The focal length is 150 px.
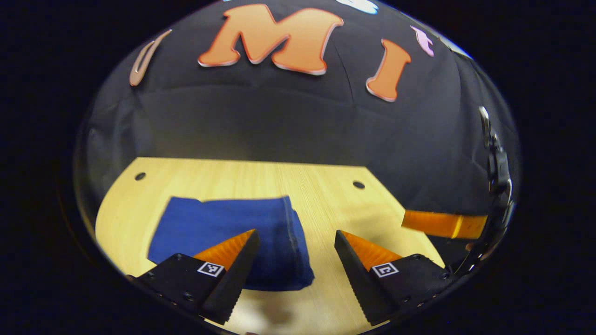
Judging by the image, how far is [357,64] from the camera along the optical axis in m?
0.297

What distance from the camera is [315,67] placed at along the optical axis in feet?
1.004

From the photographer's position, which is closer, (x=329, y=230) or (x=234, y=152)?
(x=329, y=230)

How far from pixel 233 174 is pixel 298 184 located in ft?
0.698

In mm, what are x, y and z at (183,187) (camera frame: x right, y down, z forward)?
(-346, 60, 356)

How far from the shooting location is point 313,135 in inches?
19.35

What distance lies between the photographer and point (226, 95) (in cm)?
33.5

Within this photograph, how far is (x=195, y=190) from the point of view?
1.190 ft

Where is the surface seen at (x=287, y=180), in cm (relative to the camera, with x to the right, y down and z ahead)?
(-2.9, 3.8, 47.4)

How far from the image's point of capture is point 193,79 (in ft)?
0.869

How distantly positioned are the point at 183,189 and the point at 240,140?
0.845ft

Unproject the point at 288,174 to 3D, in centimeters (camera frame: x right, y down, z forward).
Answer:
(-2.8, 1.7, 50.3)

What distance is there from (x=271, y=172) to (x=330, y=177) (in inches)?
8.42

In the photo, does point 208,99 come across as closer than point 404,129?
Yes

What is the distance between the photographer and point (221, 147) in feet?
1.507

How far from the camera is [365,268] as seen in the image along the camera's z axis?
0.074 metres

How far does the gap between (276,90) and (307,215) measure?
390mm

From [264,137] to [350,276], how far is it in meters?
0.464

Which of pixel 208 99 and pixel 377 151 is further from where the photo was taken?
pixel 377 151

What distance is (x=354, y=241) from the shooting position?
0.119 m

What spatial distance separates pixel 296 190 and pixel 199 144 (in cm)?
37.5
